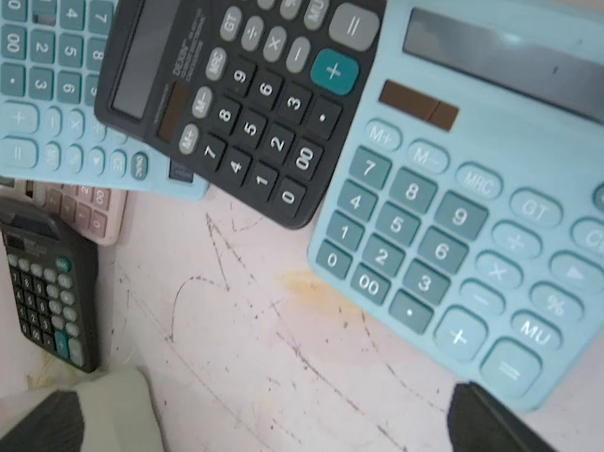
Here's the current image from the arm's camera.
To line up on the light blue calculator near (548, 129), the camera view shows the gripper should go up.
In image space, the end effector points at the black calculator near (244, 42) after moving up.
The left/right displacement of the light blue calculator near (548, 129) relative to the tool tip is 10 centimeters to the right.
From the hand's current position, the black calculator near (244, 42) is to the left.
